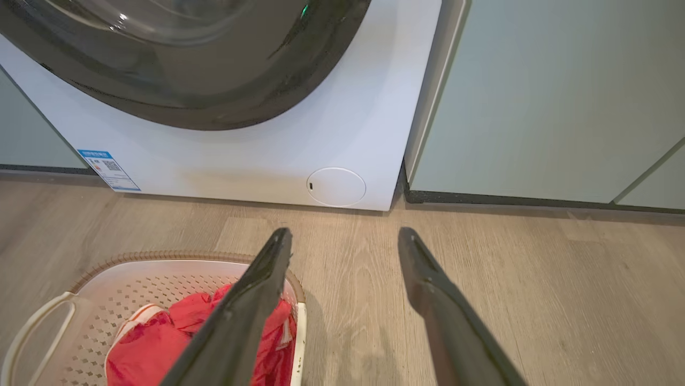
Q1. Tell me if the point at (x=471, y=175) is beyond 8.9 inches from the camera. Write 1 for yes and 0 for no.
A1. 1

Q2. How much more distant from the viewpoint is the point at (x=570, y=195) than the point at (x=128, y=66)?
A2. The gap is 7.4 inches.

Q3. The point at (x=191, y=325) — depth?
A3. The depth is 13.8 inches.

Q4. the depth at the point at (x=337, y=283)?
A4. It's 18.8 inches away.

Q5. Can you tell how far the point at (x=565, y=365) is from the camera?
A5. 15.6 inches.

